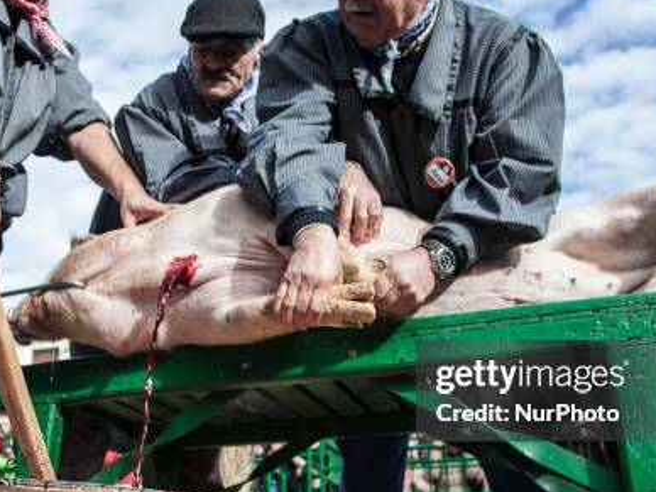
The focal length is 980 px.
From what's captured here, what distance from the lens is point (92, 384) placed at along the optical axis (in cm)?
341

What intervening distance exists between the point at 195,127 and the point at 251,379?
55.7 inches

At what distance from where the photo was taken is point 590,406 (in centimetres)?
292

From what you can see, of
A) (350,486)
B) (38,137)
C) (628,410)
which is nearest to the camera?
(628,410)

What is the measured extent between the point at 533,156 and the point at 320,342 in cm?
94

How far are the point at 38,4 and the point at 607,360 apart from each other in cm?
226

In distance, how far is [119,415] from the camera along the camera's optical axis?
12.7 ft

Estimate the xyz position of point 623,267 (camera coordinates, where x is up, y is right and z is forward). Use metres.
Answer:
(-0.08, 1.04, 3.43)

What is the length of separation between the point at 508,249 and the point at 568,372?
1.69ft

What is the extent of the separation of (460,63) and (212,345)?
1306 millimetres

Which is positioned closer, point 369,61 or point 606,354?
point 606,354

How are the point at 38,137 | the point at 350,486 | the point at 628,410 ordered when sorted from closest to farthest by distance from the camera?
1. the point at 628,410
2. the point at 38,137
3. the point at 350,486

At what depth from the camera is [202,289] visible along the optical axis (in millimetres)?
3212

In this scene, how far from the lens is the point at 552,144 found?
3309 mm

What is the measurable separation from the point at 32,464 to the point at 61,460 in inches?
65.8

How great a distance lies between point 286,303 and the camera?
2.91 m

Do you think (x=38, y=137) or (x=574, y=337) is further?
(x=38, y=137)

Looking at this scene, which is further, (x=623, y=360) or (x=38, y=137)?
(x=38, y=137)

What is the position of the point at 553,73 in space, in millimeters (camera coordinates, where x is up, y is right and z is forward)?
(602, 788, 3434)

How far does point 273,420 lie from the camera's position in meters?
3.87

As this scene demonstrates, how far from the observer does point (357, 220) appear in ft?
10.7

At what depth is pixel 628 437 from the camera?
270 cm

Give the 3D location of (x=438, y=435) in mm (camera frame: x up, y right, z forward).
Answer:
(-618, 362, 3174)
